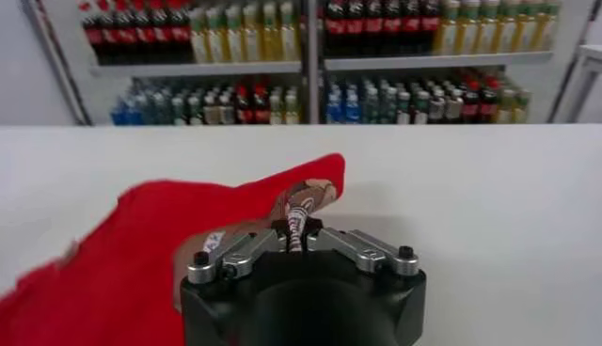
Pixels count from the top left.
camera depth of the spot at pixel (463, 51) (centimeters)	122
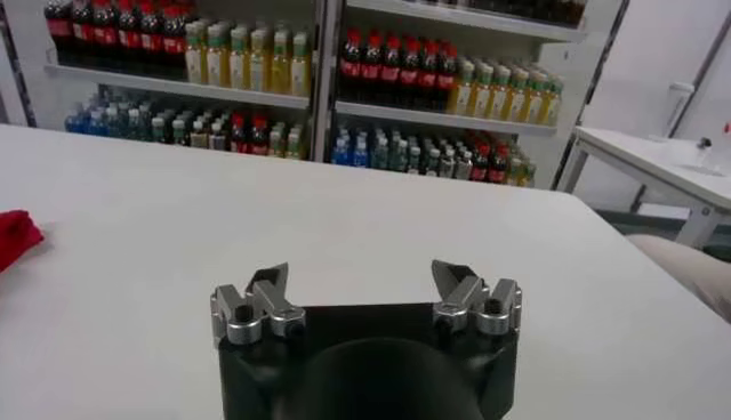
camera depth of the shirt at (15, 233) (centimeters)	36
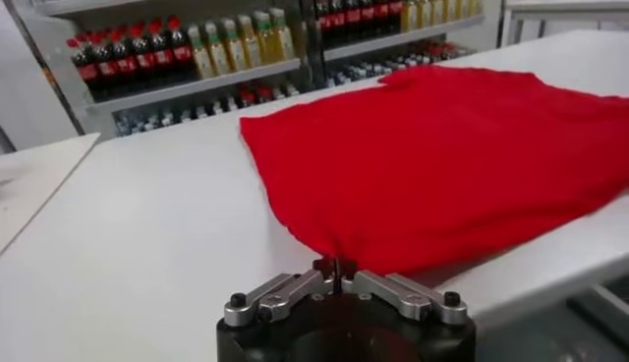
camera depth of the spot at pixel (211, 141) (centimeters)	56
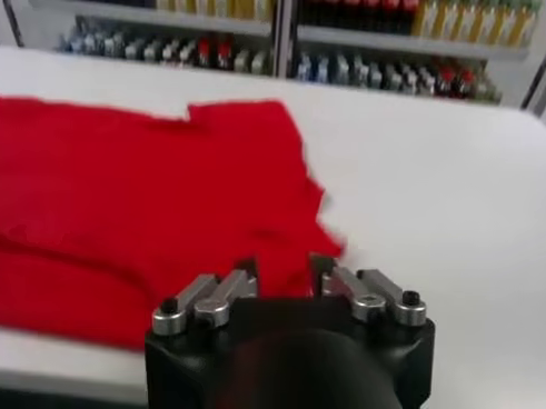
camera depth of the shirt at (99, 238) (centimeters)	33
